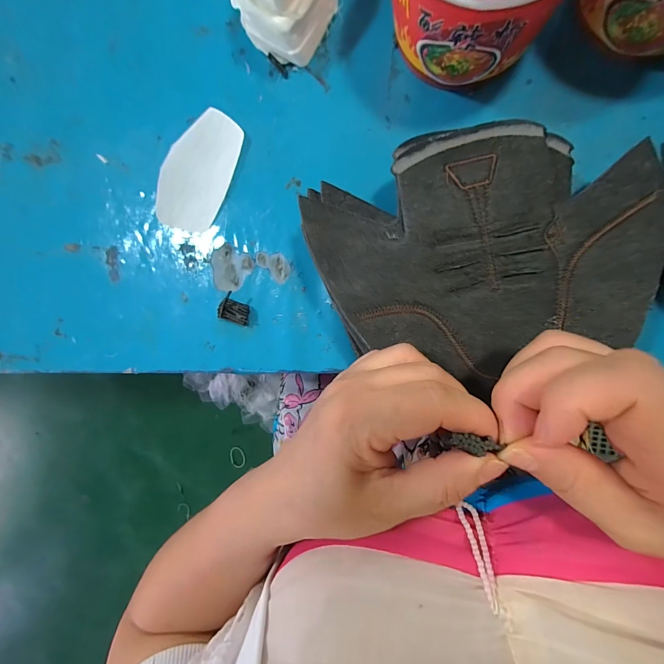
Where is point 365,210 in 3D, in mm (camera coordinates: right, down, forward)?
(21, -76, 216)

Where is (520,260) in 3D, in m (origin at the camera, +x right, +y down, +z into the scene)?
(0.110, -0.042, 0.202)

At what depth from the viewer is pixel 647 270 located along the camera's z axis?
191 mm

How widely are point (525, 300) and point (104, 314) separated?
31.5 cm

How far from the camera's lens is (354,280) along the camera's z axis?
21.1cm

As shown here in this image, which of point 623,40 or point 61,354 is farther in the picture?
point 61,354

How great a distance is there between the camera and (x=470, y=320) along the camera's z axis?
20.6cm

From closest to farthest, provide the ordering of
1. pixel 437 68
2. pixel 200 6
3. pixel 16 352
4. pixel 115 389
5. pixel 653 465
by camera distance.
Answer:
pixel 653 465 < pixel 437 68 < pixel 200 6 < pixel 16 352 < pixel 115 389

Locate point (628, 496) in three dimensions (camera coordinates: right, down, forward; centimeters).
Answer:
(11.2, 6.2, 13.1)

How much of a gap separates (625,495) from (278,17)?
1.048 ft

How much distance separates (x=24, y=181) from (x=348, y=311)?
0.992 feet

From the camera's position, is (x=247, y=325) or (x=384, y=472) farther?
(x=247, y=325)

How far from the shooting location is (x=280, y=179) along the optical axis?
0.879ft

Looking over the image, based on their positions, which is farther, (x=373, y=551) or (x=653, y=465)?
(x=373, y=551)

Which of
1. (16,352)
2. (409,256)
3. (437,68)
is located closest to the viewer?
(409,256)

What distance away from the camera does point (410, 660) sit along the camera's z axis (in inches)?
5.69

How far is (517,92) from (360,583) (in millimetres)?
324

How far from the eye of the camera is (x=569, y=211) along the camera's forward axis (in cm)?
19.9

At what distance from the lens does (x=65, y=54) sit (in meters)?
0.286

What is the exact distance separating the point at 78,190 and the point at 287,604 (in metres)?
0.337

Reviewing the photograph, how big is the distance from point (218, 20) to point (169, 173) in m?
0.125

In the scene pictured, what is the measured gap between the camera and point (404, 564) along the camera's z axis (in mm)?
168

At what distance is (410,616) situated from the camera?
0.507 feet
